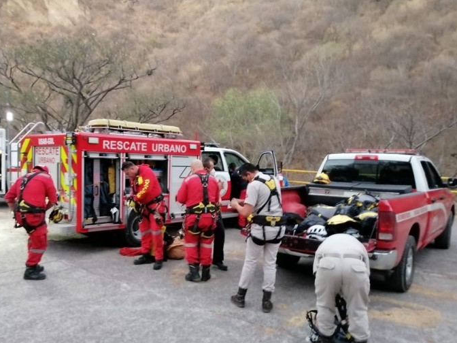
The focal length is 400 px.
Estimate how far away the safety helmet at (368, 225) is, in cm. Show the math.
Edges: (367, 210), (367, 237)
True size: about 31.2 cm
Size in pixels = 237 - 210 = 27 px
Depth = focal length * true size / size in pixels = 400 * 31.2 / 27 = 462.2 cm
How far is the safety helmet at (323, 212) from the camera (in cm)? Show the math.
Edges: (308, 209), (334, 213)
True size: about 35.9 cm
Size in pixels = sqrt((334 - 308)^2 + (213 - 209)^2) = 26 px
Depth = focal length * true size / size in pixels = 400 * 35.9 / 26 = 552.3 cm
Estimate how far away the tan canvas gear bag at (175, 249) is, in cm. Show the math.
Edges: (176, 236), (176, 259)
True size: about 36.4 cm
Size in pixels = 259 - 236 = 23 px
Depth = focal length * true size / size in pixels = 400 * 36.4 / 23 = 633.0 cm
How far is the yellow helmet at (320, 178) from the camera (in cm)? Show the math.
Edges: (312, 180), (330, 180)
True size: about 28.6 cm
Size in pixels = 330 - 312 = 18 px
Depth = focal length * true size / size in pixels = 400 * 28.6 / 18 = 635.6 cm
